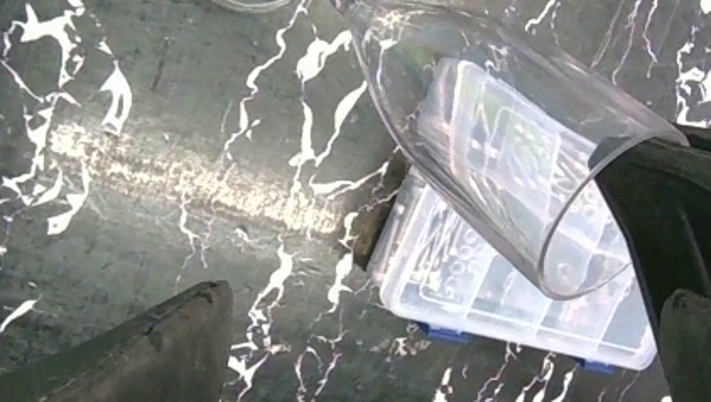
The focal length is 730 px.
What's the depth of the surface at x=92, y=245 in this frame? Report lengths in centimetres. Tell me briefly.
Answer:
Relative to the camera, the surface at x=92, y=245 sits at a depth of 34.7 centimetres.
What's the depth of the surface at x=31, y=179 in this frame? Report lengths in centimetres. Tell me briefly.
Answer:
Relative to the camera, the surface at x=31, y=179 sits at a depth of 33.0 centimetres.
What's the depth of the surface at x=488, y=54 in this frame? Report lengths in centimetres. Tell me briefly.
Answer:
Relative to the camera, the surface at x=488, y=54 sits at a depth of 19.2 centimetres.
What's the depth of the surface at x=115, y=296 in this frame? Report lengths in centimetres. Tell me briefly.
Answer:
Relative to the camera, the surface at x=115, y=296 sits at a depth of 35.9 centimetres.
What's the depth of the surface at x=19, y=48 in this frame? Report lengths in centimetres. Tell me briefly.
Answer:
Relative to the camera, the surface at x=19, y=48 sits at a depth of 31.2 centimetres.
